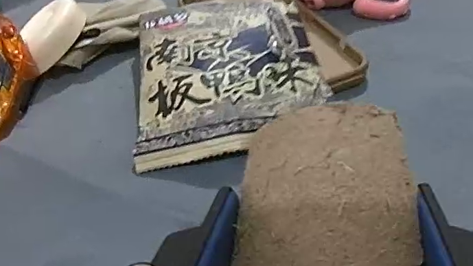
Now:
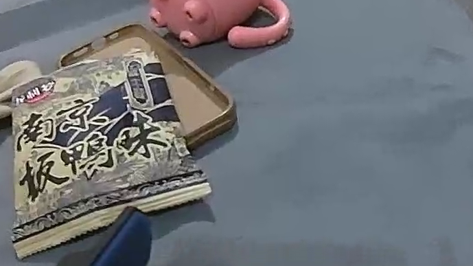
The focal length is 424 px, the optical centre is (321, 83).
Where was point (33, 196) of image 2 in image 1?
[164, 114]
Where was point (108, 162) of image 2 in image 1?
[256, 90]
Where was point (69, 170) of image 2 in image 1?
[212, 92]
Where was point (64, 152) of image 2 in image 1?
[203, 76]
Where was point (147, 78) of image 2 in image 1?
[290, 23]
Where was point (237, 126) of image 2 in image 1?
[365, 83]
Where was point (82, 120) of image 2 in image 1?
[222, 51]
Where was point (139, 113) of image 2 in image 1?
[287, 52]
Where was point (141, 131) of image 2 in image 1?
[288, 68]
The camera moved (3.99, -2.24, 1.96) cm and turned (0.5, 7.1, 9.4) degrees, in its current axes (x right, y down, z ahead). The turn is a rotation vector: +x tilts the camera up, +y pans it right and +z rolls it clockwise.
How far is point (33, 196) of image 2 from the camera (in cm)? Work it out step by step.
In image 1: (164, 114)
Lens distortion: too large to triangulate
Estimated depth ≈ 15.3 cm
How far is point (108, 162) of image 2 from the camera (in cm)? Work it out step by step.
In image 1: (256, 90)
Lens distortion: too large to triangulate
Estimated depth ≈ 16.4 cm
